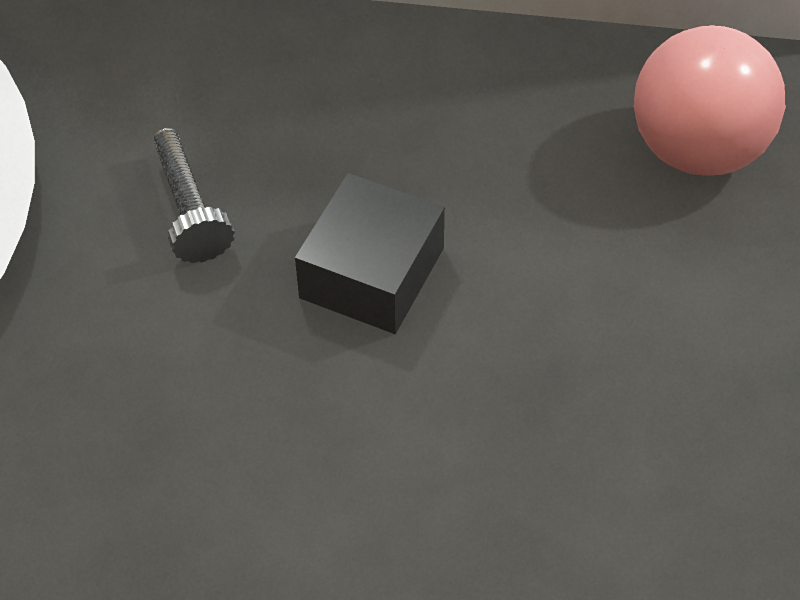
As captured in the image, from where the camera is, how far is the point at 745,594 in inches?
20.14

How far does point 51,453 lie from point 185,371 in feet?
0.181

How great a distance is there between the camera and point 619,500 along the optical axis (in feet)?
1.746

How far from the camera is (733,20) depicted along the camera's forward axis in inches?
25.76

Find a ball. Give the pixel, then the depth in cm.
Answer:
(709, 100), 57.2 cm

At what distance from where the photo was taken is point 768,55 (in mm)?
586

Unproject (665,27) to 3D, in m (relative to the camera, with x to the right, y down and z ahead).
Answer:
(0.112, -0.115, 0.663)

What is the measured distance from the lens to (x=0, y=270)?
1.871 feet

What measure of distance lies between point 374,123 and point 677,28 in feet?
0.452

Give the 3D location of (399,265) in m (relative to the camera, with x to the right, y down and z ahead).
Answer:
(0.000, -0.012, 0.560)

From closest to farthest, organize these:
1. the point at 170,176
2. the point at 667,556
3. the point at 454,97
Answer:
the point at 667,556
the point at 170,176
the point at 454,97

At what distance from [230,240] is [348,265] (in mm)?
54

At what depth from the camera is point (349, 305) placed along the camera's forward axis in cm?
57.1

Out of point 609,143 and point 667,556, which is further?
point 609,143

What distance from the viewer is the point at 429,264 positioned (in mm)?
583

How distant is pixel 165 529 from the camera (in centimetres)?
52.7

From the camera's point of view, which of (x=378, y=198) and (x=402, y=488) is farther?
(x=378, y=198)

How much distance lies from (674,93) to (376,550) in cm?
20.0
